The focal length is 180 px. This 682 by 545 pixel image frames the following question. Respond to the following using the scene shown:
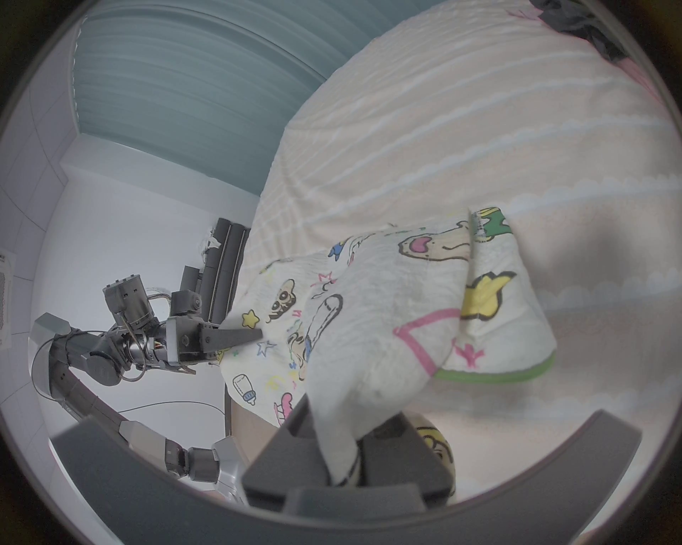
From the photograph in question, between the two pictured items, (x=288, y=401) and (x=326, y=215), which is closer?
(x=288, y=401)

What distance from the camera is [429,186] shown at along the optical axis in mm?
179

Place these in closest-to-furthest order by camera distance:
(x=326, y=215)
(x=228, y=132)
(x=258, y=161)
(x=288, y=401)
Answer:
(x=288, y=401) → (x=326, y=215) → (x=228, y=132) → (x=258, y=161)

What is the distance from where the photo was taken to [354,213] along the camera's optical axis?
26.1 cm

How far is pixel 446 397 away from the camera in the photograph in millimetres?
104

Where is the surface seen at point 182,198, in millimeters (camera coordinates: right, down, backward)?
(-1745, -825, -1552)

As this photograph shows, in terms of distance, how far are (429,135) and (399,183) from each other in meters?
0.079

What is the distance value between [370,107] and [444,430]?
509 millimetres

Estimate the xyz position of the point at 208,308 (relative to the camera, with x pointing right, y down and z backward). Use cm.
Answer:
(-141.6, 38.2, -169.8)

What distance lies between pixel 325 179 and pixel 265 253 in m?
0.286

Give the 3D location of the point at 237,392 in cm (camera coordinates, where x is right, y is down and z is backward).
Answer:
(-11.6, 13.4, -16.7)

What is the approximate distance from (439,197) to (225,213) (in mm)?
2353

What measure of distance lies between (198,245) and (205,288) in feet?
1.765

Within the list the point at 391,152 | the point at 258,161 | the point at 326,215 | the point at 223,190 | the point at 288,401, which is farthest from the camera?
the point at 223,190

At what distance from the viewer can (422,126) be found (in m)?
0.199

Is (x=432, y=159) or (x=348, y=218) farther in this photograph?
(x=348, y=218)

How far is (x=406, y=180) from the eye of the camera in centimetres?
20.4

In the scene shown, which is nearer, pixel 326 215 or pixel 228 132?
pixel 326 215

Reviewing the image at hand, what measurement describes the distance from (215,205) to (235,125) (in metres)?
0.959

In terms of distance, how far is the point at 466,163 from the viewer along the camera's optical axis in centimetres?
14.8

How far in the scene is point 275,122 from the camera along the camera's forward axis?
1.228 m

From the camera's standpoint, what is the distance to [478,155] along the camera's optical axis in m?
0.139

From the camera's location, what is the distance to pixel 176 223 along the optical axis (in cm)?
157.8
